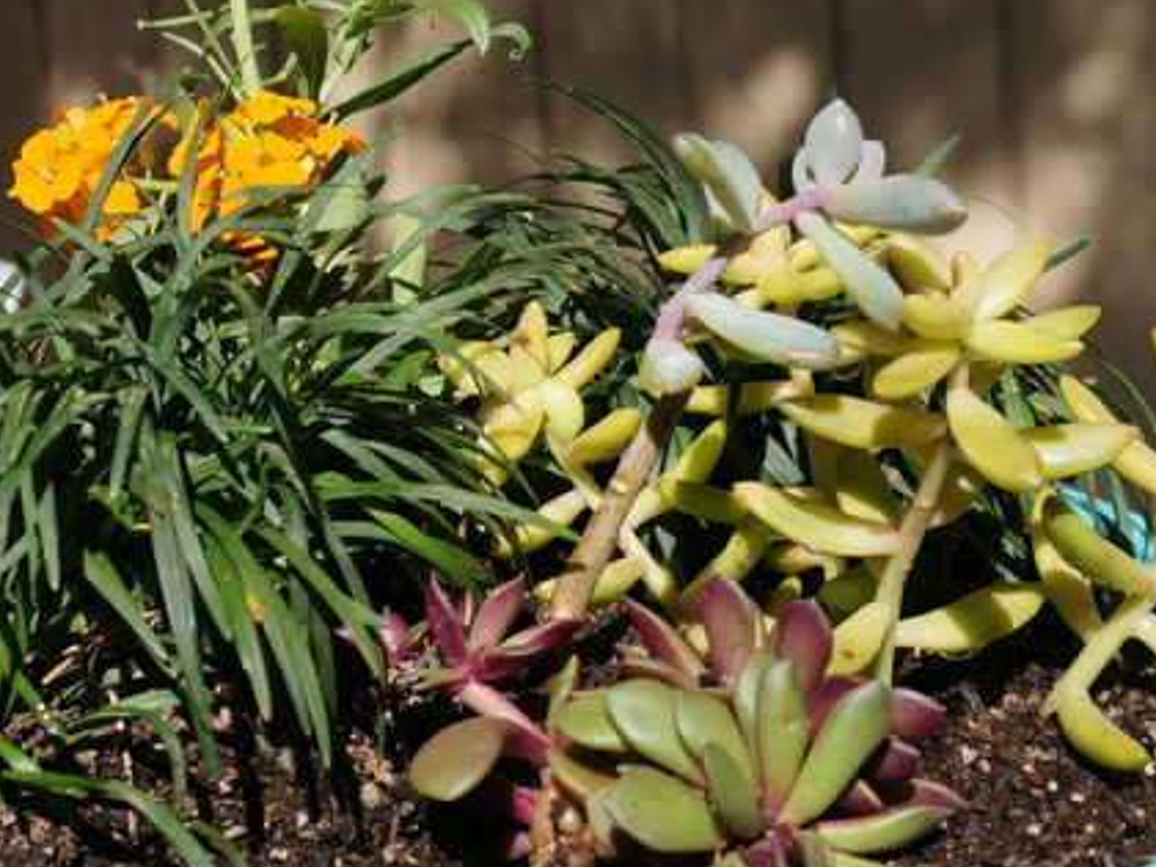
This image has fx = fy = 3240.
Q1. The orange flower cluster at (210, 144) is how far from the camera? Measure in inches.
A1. 31.8 in, roughly.

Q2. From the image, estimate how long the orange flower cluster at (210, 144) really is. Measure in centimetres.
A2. Somewhere around 8.5 cm.

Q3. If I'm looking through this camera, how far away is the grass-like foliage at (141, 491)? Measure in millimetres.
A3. Around 669 mm.

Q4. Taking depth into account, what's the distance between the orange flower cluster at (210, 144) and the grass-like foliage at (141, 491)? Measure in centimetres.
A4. Around 16.1 cm.

